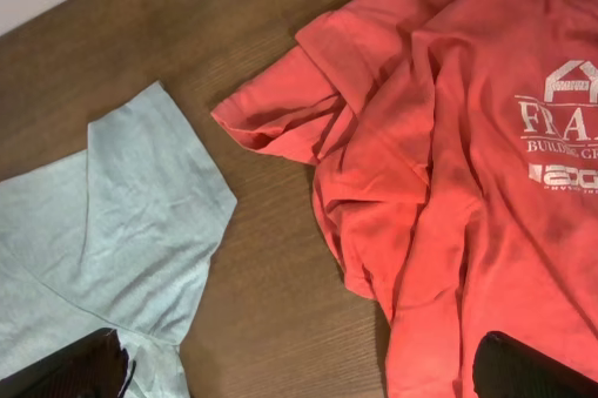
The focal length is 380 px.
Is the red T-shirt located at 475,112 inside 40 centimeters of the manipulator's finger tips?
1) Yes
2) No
1)
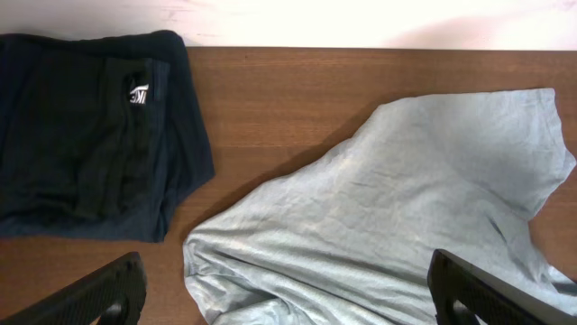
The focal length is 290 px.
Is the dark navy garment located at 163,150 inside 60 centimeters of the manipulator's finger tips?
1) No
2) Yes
2)
